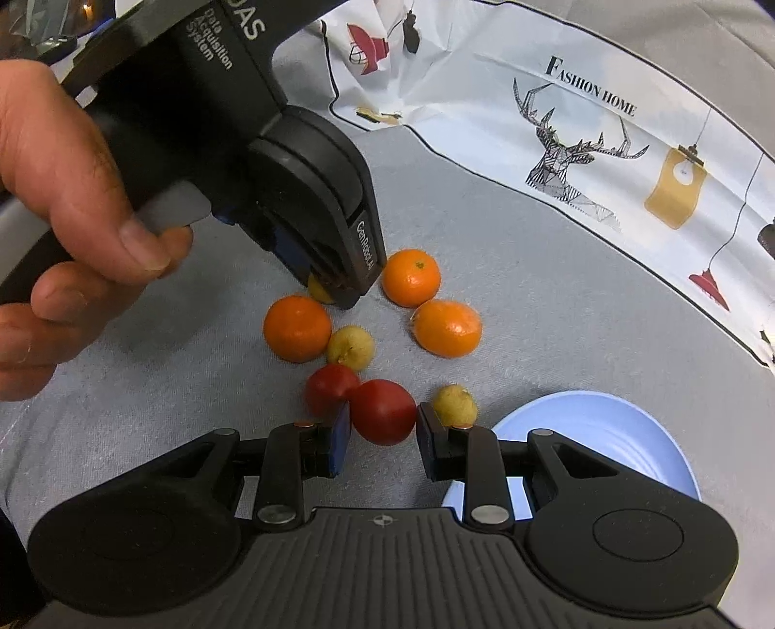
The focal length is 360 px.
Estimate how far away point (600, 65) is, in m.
0.302
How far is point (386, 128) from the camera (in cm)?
35.4
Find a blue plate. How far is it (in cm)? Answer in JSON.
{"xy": [604, 422], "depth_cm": 19.7}
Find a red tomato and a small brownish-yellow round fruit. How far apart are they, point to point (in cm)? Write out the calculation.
Red tomato: pixel (383, 411), depth ~ 14.2 cm
Small brownish-yellow round fruit: pixel (351, 346), depth ~ 20.0 cm
Difference across the image ~ 2.9 cm
Depth difference = 20.0 - 14.2 = 5.8 cm
Total distance = sqrt(difference across the image**2 + depth difference**2) = sqrt(2.9**2 + 5.8**2) = 6.5 cm
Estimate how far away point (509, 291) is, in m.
0.269
